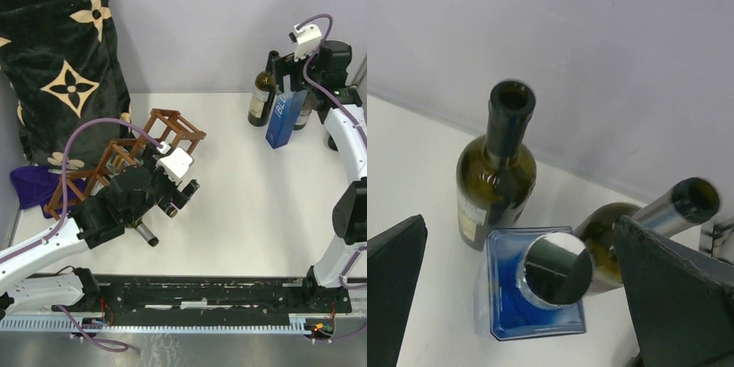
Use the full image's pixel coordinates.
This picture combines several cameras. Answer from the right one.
the green bottle at pixel (497, 180) distance to camera ... 27.5 centimetres.
measured depth of the point at (651, 70) ... 35.8 centimetres.
sensor-to-point at (473, 81) distance ... 44.4 centimetres.
the point at (673, 288) to the green bottle at pixel (497, 180) straight line ... 20.0 centimetres.
the point at (405, 146) to the point at (673, 288) depth separation ... 39.4 centimetres.
farther from viewpoint the point at (657, 165) vs the point at (659, 215) ... The point at (657, 165).
